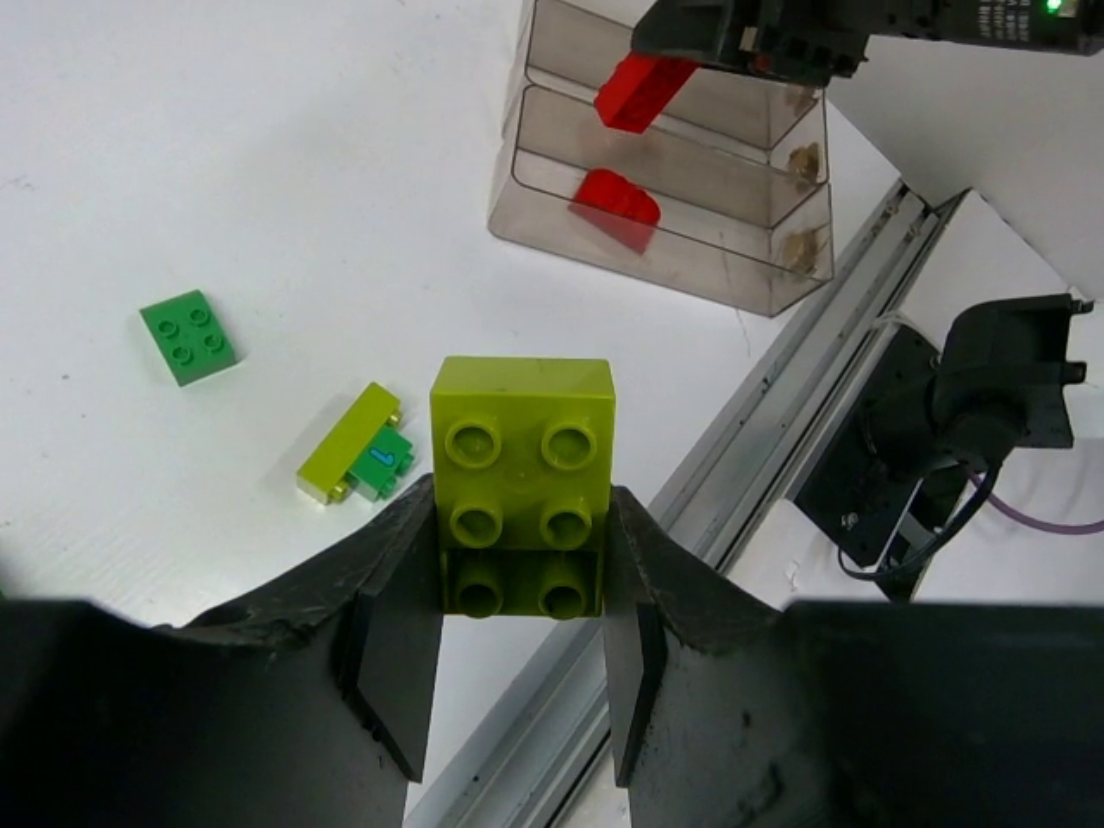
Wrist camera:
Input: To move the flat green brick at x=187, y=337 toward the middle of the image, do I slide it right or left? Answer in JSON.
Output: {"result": "right"}
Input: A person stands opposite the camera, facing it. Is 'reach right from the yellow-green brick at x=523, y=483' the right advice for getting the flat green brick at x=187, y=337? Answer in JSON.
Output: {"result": "yes"}
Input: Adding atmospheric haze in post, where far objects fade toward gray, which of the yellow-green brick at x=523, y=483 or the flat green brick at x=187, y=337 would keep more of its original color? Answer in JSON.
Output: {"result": "the yellow-green brick"}
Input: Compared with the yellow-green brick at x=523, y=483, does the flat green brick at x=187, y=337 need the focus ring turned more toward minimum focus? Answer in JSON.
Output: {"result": "no"}
